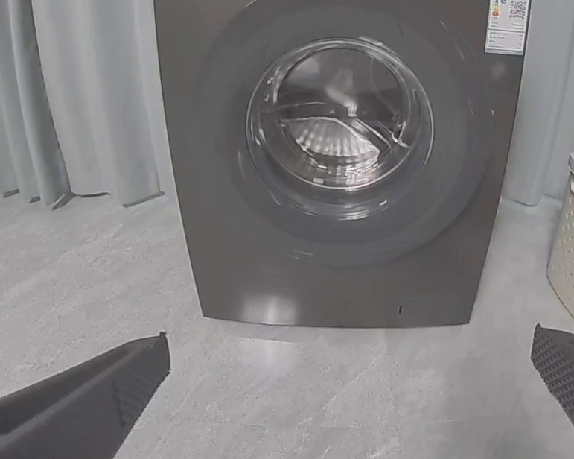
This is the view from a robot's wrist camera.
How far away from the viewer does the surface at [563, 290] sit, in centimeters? 81.7 cm
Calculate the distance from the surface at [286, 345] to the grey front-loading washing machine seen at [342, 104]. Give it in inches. 20.4 in
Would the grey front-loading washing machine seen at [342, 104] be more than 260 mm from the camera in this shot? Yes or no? yes
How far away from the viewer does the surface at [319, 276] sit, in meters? 0.768 m
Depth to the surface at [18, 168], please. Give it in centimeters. 127.4 cm
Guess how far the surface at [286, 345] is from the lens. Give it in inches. 33.0 in
